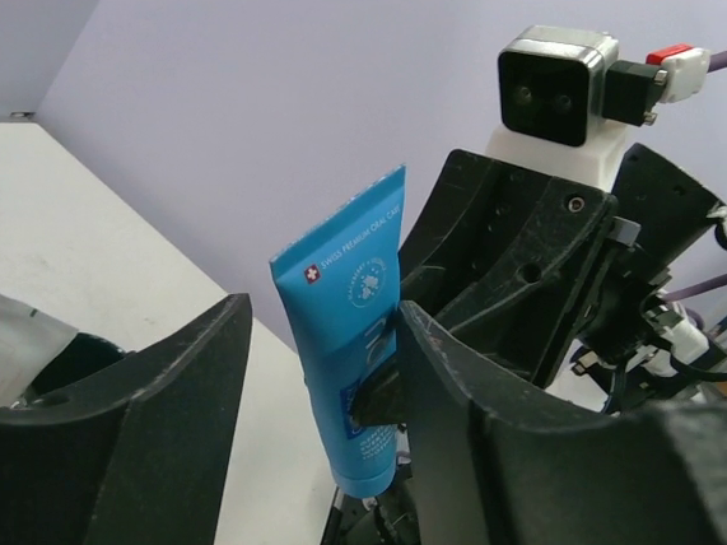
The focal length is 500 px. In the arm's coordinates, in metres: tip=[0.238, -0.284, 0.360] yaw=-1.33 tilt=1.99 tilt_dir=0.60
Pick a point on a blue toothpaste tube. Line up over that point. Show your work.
Blue toothpaste tube: pixel (335, 276)
Going straight down, the gripper lands: below the image
Gap right in the image ≈ -0.008 m
Gap up in the image ≈ -0.023 m, ignoring height (the point only appears above the landing spot because of the viewpoint)
Image right, in the arm's axes = (cos(yaw), sin(yaw)) = (cos(-1.33), sin(-1.33)) = (0.238, -0.971)
Image up, in the arm's axes = (-sin(yaw), cos(yaw)) = (0.971, 0.238)
Move = gap right · image right + gap up · image up = -0.008 · (0.238, -0.971) + (-0.023) · (0.971, 0.238) = (-0.024, 0.002) m
Target = tip + move = (0.238, -0.284) + (-0.024, 0.002) = (0.214, -0.282) m
Length of the move = √((-0.024)² + 0.002²) = 0.024 m
Lined up to begin with (within 0.02 m)? 0.024 ≥ 0.02, so no
